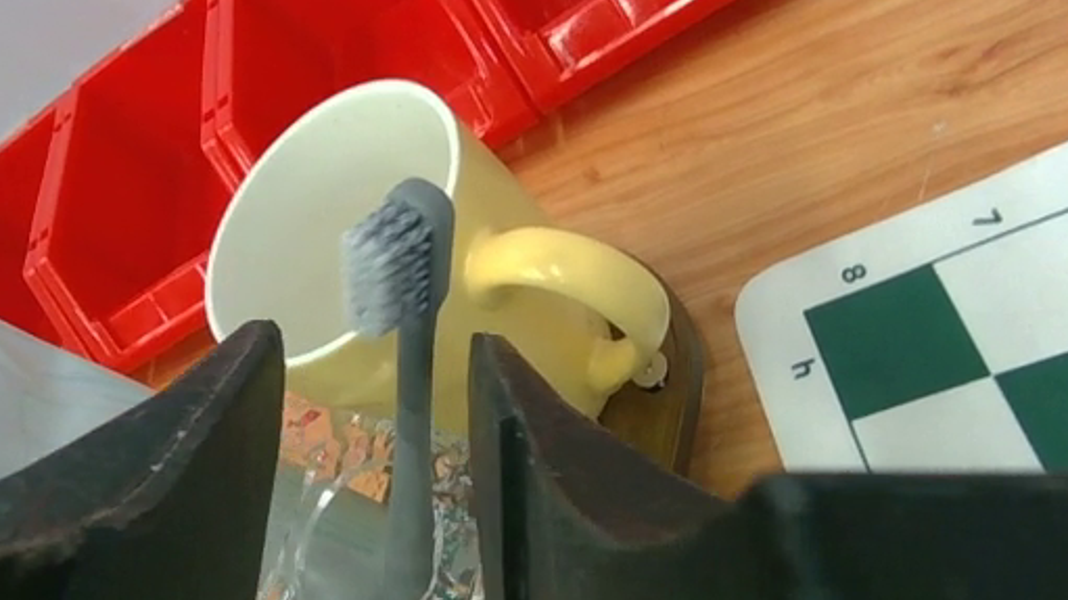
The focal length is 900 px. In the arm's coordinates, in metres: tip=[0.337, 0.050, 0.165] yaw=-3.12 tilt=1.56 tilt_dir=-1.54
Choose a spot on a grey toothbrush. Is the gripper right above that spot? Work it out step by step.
Grey toothbrush: at (402, 241)
Going straight down, the gripper lands at: (721, 582)
Offset right in the image ≈ 0.025 m (measured in the arm's xy plane; from this camera angle, the point appears left of the landing spot)
Offset up in the image ≈ -0.006 m (measured in the arm's xy plane; from this camera angle, the point appears above the landing spot)
Image right, in the arm's axes = (cos(yaw), sin(yaw)) = (cos(-3.12), sin(-3.12)) = (-1.000, -0.022)
Image up, in the arm's axes = (-sin(yaw), cos(yaw)) = (0.022, -1.000)
Move = offset right × image right + offset up × image up = 0.025 × (-1.000, -0.022) + (-0.006) × (0.022, -1.000) = (-0.025, 0.005) m
New position = tip + move = (0.337, 0.050) + (-0.025, 0.005) = (0.312, 0.055) m
Length of the move = √((-0.025)² + 0.005²) = 0.025 m
Lined up (within 0.02 m)? 0.025 ≥ 0.02, so no
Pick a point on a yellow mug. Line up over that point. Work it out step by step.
Yellow mug: at (544, 283)
Going straight down, the gripper lands at: (721, 582)
Offset right in the image ≈ 0.016 m (measured in the arm's xy plane; from this camera angle, the point appears left of the landing spot)
Offset up in the image ≈ 0.026 m
Image right, in the arm's axes = (cos(yaw), sin(yaw)) = (cos(-3.12), sin(-3.12)) = (-1.000, -0.022)
Image up, in the arm's axes = (-sin(yaw), cos(yaw)) = (0.022, -1.000)
Move = offset right × image right + offset up × image up = 0.016 × (-1.000, -0.022) + 0.026 × (0.022, -1.000) = (-0.015, -0.026) m
New position = tip + move = (0.337, 0.050) + (-0.015, -0.026) = (0.322, 0.024) m
Length of the move = √((-0.015)² + (-0.026)²) = 0.030 m
Lined up already (within 0.02 m)? 0.030 ≥ 0.02, so no
